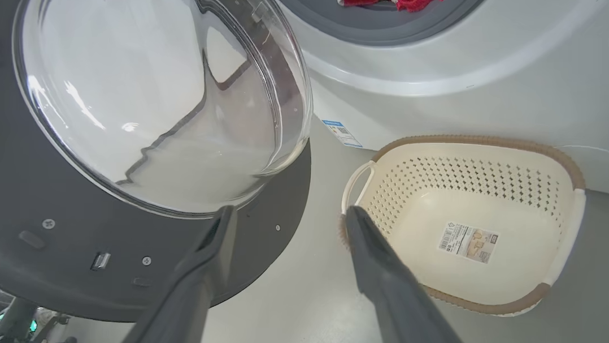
Input: Which one is more in the foreground, the surface at [457, 82] or the surface at [326, 189]? Answer in a sentence.
Output: The surface at [457, 82] is the nearer one.
Input: Which one is more in the foreground, the surface at [347, 120] or the surface at [549, 72]? Answer in a sentence.
Output: The surface at [549, 72] is the nearer one.
Input: Find the distance between the surface at [397, 172] and the camera. (in centimeters) Tell me briefly.
Output: Looks like 51.2 centimeters.
Input: Length of the straight line joining the surface at [457, 82] and the surface at [326, 189]? (in centimeters) Tell me briefly.
Output: Around 41.1 centimeters, point to point.
Input: how far away is the surface at [391, 139] from the camera in this shot
(in centimeters) Tell me briefly.
Output: 55.7 centimeters.
Input: From where this photo was taken, how far away is the surface at [464, 193]? (in centimeters) Tell me briefly.
Output: 48.7 centimeters, roughly.
